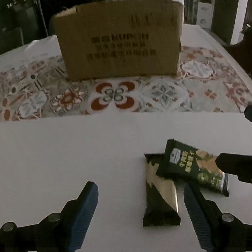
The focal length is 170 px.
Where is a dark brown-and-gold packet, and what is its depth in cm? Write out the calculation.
Pixel: (161, 197)
Endpoints: (145, 190), (176, 190)
Span in pixels = 176 - 145 = 31 px
Real span ~ 3.5 cm
Distance from the camera = focal length * real span / span in pixels = 170 * 3.5 / 31 = 19.2 cm
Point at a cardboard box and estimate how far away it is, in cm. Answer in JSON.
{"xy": [119, 39], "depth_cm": 26.3}
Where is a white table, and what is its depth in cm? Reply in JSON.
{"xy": [33, 169], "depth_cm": 21.2}
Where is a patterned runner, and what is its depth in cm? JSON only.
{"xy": [38, 97], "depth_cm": 31.5}
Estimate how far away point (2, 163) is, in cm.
21.8
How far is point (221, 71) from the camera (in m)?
0.354
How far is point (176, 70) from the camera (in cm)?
32.1
